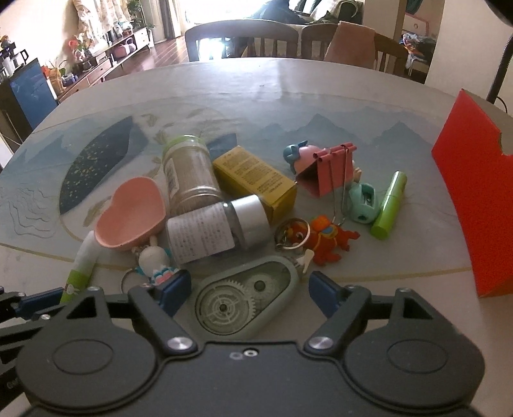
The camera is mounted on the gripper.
Should I tell someone to clear more table space for the pink heart-shaped bowl at (x=134, y=216) than for the silver lid?
Yes.
Is the arm less likely to bump nearby things while moving the silver lid than while moving the pink heart-shaped bowl at (x=134, y=216)?
Yes.
